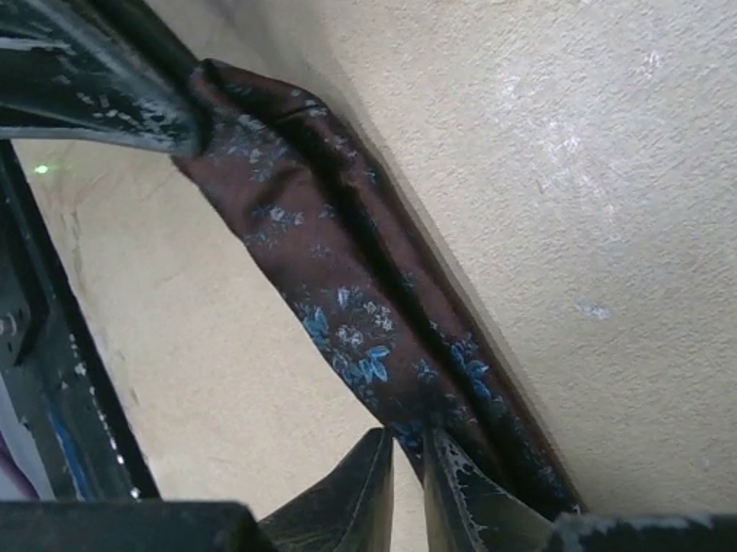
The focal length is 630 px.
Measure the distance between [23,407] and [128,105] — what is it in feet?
1.066

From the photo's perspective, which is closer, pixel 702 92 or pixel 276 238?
pixel 702 92

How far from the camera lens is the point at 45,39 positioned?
0.138 meters

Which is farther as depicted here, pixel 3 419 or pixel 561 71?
pixel 3 419

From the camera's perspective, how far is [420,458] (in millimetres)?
148

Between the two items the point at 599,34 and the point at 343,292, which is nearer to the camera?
the point at 599,34

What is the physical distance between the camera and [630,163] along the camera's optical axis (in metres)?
0.109

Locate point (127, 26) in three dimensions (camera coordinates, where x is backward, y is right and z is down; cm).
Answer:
(-14.2, -5.3, -5.5)

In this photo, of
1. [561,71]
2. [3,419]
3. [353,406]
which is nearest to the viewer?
[561,71]

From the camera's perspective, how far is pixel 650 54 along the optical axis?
10.3cm

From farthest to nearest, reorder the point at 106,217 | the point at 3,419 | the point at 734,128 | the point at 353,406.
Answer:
the point at 3,419
the point at 106,217
the point at 353,406
the point at 734,128

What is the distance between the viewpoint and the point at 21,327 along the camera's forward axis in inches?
14.14

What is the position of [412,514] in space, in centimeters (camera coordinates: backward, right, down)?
(-16.9, 1.2, 6.4)

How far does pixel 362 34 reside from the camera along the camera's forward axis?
0.152m

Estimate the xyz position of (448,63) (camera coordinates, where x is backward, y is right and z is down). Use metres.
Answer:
(-0.135, 0.017, -0.046)

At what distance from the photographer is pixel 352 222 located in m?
0.153

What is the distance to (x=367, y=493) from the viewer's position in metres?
0.096

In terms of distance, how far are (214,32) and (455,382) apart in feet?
0.434

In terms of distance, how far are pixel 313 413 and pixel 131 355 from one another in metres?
0.129

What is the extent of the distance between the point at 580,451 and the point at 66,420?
0.318 m

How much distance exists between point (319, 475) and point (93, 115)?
0.393ft

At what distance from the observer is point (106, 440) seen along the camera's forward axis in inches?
12.73

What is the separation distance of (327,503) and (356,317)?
6.1cm
